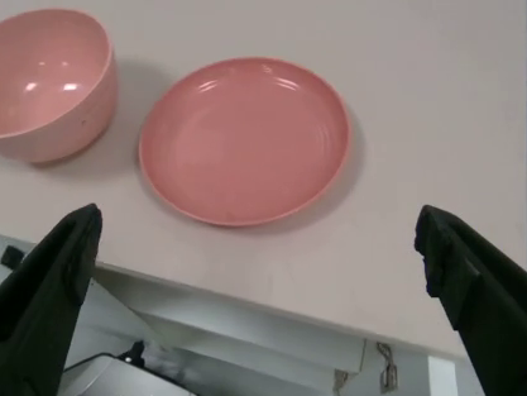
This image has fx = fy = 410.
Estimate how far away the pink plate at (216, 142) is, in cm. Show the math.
Actual span: about 16.8 cm
Endpoints: (140, 142), (349, 142)
Span in the image = 349 - 140 = 209 px
Distance = focal length * actual span / span in the image = 410 * 16.8 / 209 = 33.0 cm
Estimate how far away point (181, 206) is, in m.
0.315
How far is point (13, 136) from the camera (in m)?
0.286
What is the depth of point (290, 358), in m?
0.863
